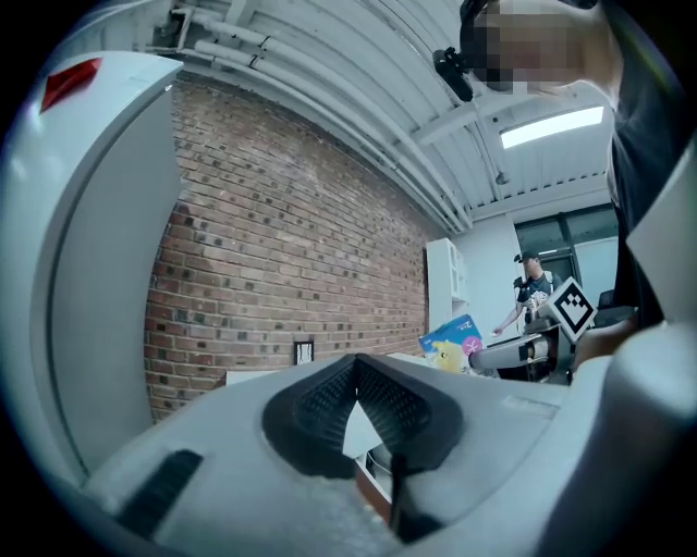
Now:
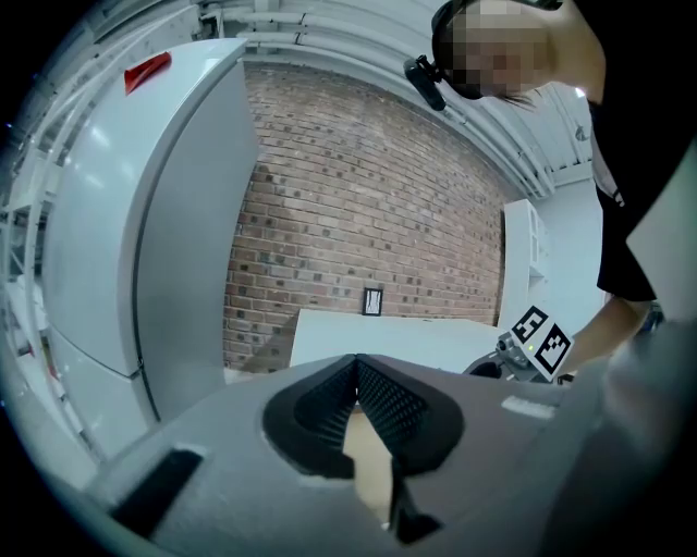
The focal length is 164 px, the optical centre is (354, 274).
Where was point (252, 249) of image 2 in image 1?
[168, 306]
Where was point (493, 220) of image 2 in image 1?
[416, 257]
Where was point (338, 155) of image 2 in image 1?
[266, 198]
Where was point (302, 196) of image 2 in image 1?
[223, 244]
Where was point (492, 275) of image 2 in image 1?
[418, 307]
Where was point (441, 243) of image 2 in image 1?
[369, 286]
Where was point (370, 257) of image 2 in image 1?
[298, 309]
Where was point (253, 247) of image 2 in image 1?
[169, 304]
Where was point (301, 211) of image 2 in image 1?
[222, 262]
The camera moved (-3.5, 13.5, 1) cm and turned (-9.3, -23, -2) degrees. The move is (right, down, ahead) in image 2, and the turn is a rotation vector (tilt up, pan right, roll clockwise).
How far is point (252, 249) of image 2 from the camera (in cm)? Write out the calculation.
In image 1: (168, 306)
Lens distortion: too large to triangulate
Depth ≈ 72.6 cm
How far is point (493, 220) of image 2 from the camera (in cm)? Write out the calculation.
In image 1: (416, 257)
Lens distortion: too large to triangulate
Depth ≈ 131.9 cm
